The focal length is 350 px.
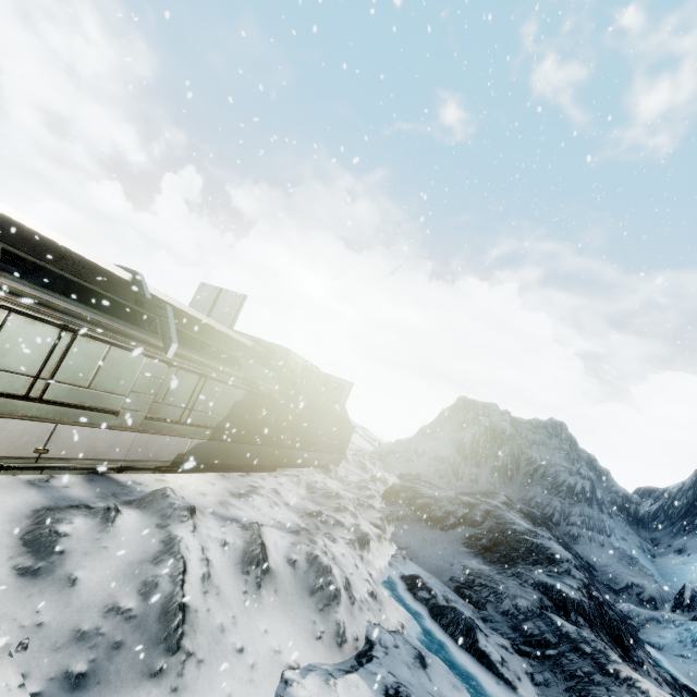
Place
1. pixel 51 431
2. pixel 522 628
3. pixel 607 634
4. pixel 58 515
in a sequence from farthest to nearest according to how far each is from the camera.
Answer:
1. pixel 607 634
2. pixel 522 628
3. pixel 51 431
4. pixel 58 515

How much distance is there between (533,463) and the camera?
32.9 meters

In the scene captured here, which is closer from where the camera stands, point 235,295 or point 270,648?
point 270,648

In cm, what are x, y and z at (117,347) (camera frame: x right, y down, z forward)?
(-496, -1, 746)

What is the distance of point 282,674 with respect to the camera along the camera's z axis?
18.1 ft

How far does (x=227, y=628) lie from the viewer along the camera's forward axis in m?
5.57

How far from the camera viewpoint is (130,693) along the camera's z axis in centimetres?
418

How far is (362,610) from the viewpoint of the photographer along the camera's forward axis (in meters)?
8.00

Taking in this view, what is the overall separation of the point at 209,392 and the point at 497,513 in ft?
57.7

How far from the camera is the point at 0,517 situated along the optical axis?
544 cm

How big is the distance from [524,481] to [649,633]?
15478 millimetres

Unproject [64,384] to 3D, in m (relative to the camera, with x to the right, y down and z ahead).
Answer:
(-5.52, 0.71, 6.79)

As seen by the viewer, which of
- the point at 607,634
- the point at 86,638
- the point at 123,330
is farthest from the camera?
the point at 607,634

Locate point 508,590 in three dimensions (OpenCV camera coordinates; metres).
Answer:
(5.38, 8.17, 11.75)

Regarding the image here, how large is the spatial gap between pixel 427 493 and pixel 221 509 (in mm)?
14573

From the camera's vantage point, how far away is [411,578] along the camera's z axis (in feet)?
37.3

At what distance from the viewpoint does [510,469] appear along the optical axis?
1260 inches

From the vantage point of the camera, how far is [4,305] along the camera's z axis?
570 centimetres

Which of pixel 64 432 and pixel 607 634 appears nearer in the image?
pixel 64 432

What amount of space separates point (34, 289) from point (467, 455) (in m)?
33.6

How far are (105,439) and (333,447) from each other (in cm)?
1294

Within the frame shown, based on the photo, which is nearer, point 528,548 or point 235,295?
point 528,548

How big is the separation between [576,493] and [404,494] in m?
17.4
